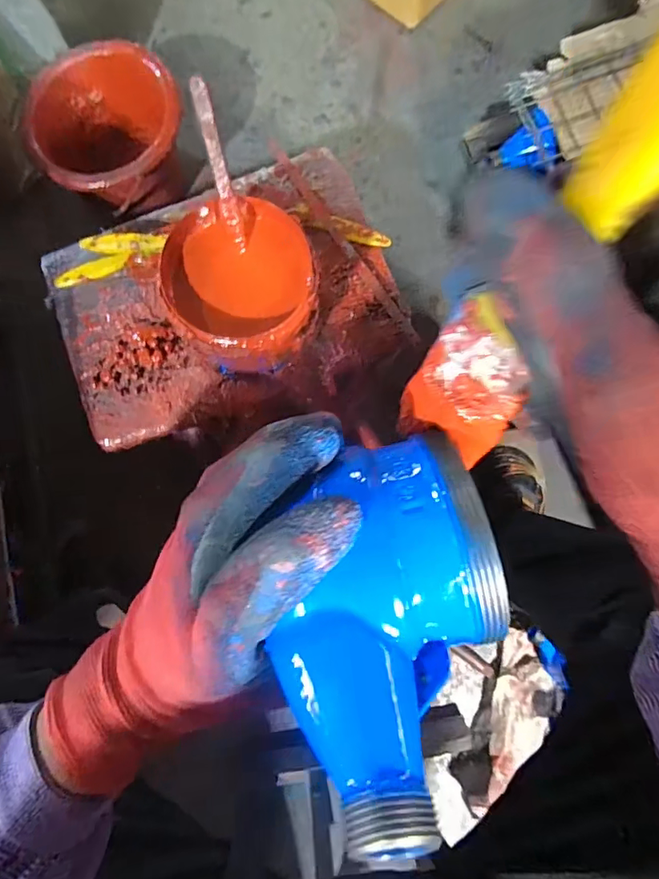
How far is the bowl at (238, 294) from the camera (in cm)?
51.7
